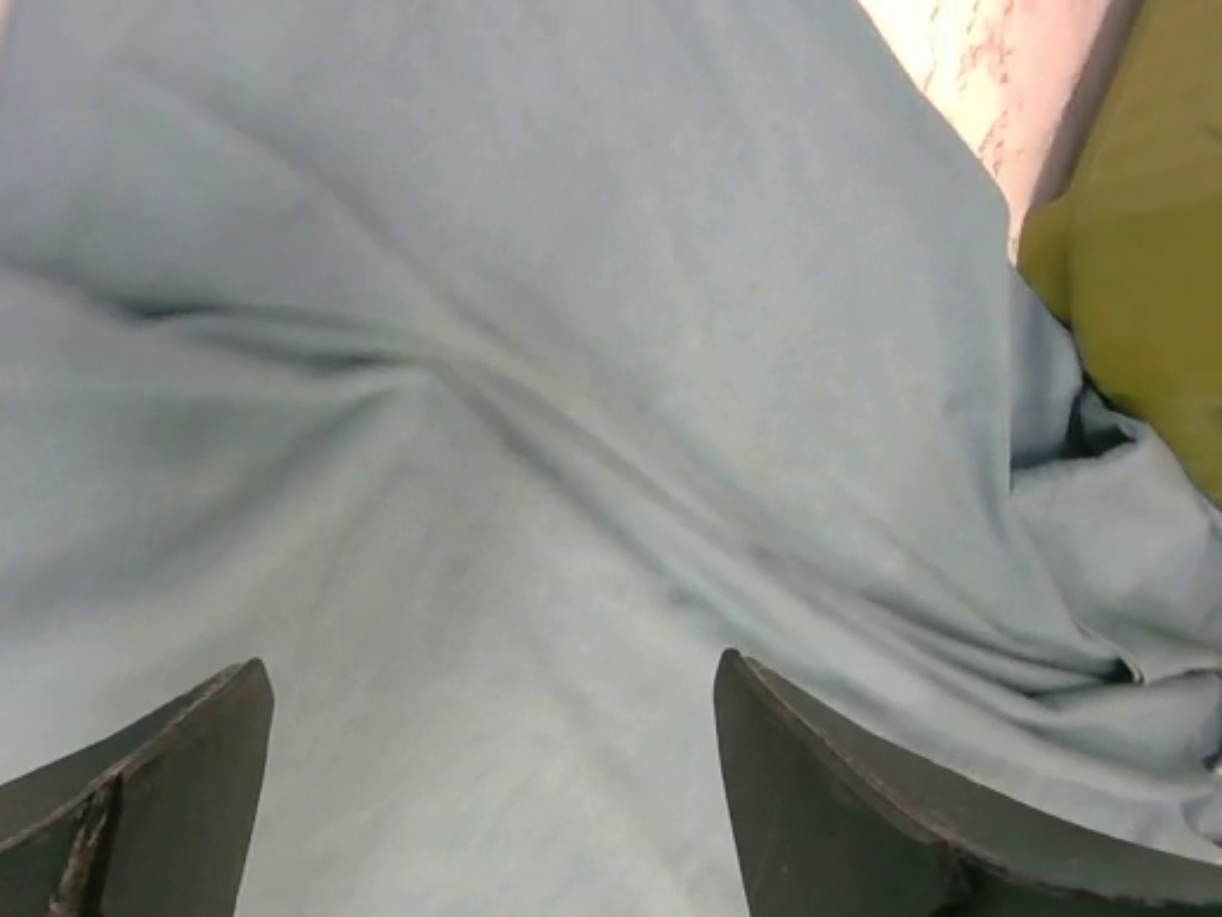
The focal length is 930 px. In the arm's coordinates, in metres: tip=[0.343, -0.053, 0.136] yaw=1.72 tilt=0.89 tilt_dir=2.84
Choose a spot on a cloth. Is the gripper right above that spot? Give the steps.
Cloth: pixel (481, 362)
Spot straight below the gripper: (282, 594)
Error right in the image ≈ 0.060 m
Error up in the image ≈ 0.066 m
Image right, in the arm's axes = (cos(yaw), sin(yaw)) = (cos(1.72), sin(1.72)) = (-0.149, 0.989)
Image up, in the arm's axes = (-sin(yaw), cos(yaw)) = (-0.989, -0.149)
Move = error right × image right + error up × image up = 0.060 × (-0.149, 0.989) + 0.066 × (-0.989, -0.149) = (-0.074, 0.050) m
New position = tip + move = (0.343, -0.053) + (-0.074, 0.050) = (0.269, -0.003) m
Distance to move = √((-0.074)² + 0.050²) = 0.089 m
Lined up (within 0.02 m)? 0.089 ≥ 0.02, so no
